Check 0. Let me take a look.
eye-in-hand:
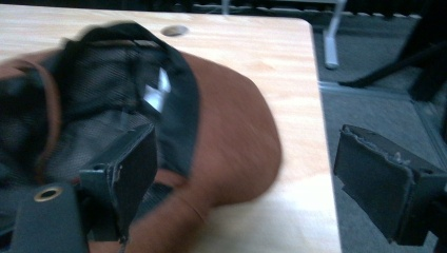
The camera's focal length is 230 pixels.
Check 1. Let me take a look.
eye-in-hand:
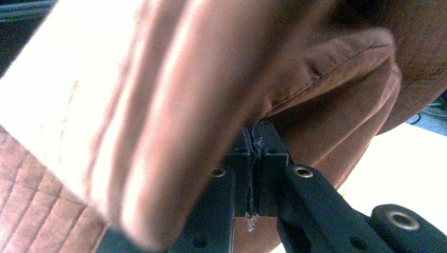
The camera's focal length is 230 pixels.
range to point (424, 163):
41.9 centimetres
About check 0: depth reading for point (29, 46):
41.6 centimetres
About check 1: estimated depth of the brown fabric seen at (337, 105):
12.5 centimetres
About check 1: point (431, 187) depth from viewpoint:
37.1 centimetres
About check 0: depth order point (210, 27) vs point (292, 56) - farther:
Point (210, 27)
